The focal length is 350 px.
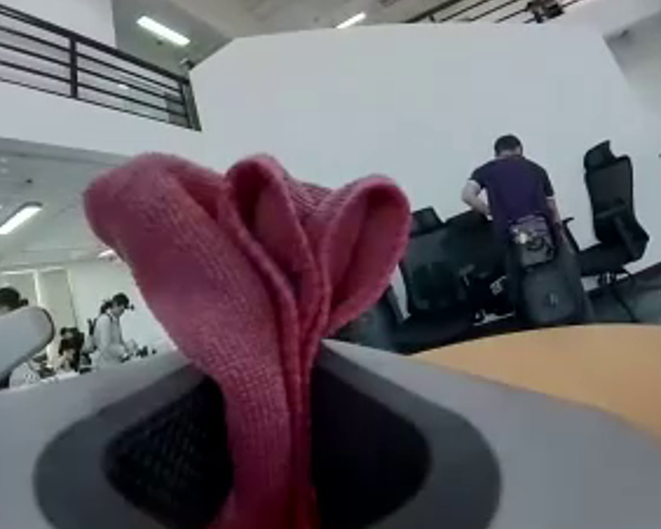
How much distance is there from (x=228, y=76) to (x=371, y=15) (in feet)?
17.195

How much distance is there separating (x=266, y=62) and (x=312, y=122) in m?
0.929

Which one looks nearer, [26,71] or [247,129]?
[26,71]

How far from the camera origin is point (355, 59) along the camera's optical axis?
298.5 cm

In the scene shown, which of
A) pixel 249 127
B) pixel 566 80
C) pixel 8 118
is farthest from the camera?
pixel 249 127

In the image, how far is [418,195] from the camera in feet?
9.798

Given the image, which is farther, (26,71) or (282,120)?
(282,120)

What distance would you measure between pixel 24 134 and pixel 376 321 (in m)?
2.859

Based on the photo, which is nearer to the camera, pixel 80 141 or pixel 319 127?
pixel 80 141

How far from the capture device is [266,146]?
338.6cm

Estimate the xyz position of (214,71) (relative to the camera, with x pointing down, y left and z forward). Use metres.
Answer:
(-2.187, 1.318, 3.512)

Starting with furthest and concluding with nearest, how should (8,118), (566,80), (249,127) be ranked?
(249,127)
(566,80)
(8,118)

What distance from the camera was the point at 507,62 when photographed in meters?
2.611

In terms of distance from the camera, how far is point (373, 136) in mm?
3033

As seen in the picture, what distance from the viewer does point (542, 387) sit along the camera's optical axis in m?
0.638

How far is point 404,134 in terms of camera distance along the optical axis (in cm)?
295.0

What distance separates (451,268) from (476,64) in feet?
5.768

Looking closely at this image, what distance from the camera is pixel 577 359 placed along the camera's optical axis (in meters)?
0.666

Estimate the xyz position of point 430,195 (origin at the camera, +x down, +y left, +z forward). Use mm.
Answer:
(-553, -847, 2956)

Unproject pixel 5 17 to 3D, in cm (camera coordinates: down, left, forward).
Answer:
(-191.3, 271.6, 173.0)

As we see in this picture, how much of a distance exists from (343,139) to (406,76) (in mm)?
820

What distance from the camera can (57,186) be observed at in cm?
316.5

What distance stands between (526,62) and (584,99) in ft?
1.915
